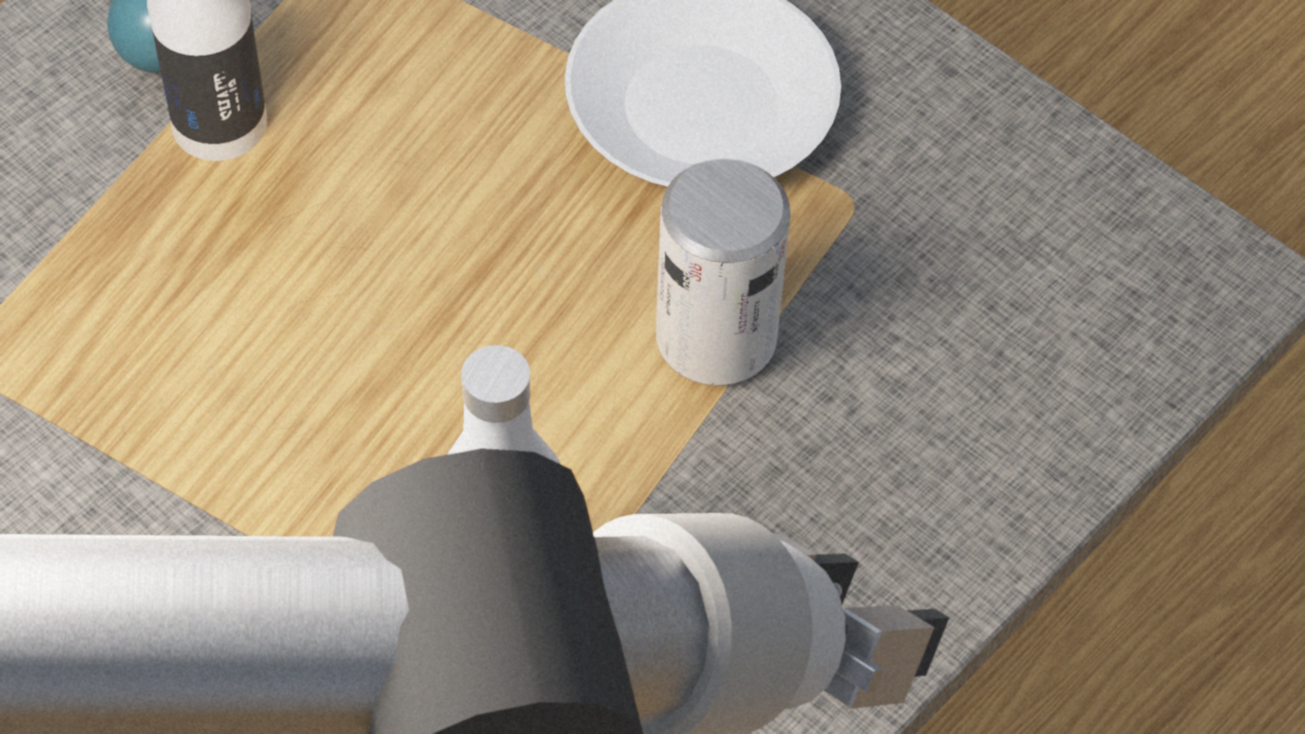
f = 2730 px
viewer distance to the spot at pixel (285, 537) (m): 0.8
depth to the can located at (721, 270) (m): 1.4
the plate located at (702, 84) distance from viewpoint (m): 1.6
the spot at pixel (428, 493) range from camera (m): 0.8
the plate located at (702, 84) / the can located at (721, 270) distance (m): 0.2
